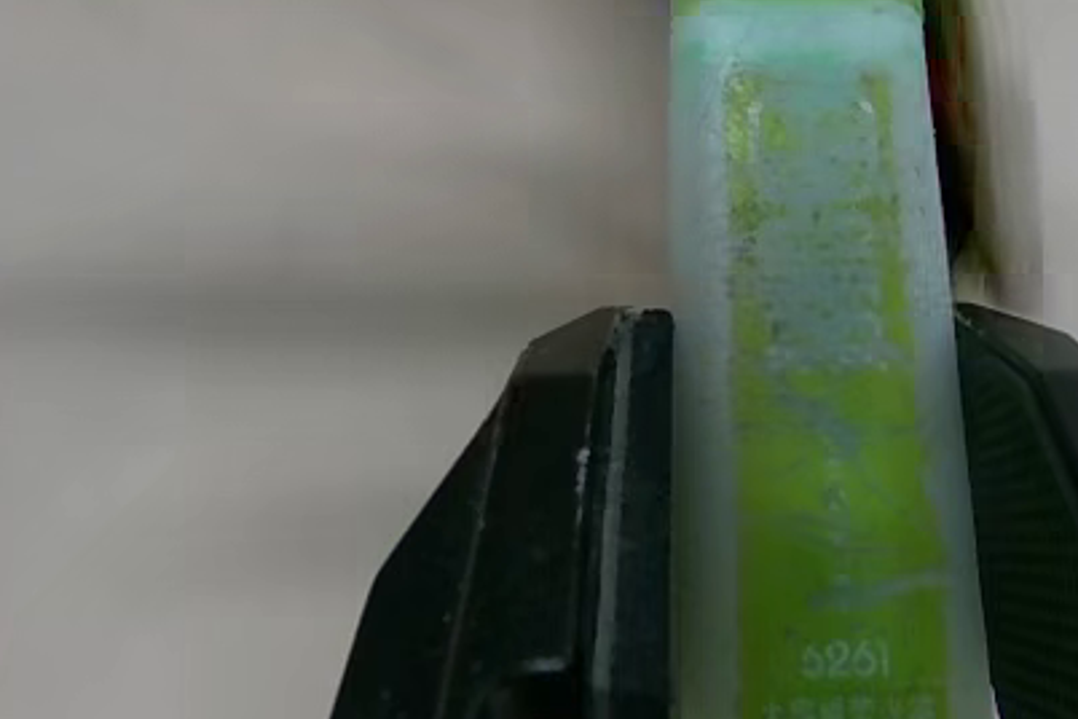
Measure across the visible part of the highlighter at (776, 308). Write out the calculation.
Physical size ≈ 2.3 cm
Opposite edges: (677, 310), (951, 305)
Size in pixels = √((951 − 677)² + (310 − 305)²) = 274 px
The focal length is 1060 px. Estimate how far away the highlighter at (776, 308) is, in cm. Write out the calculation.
Distance from the camera = focal length × physical size / size in pixels = 1060 × 2.3 / 274 = 8.9 cm
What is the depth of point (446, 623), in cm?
6.0
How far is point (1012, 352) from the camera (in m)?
0.081
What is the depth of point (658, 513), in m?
0.070
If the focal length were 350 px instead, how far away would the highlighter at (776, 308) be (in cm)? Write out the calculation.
Distance from the camera = focal length × physical size / size in pixels = 350 × 2.3 / 274 = 2.9 cm
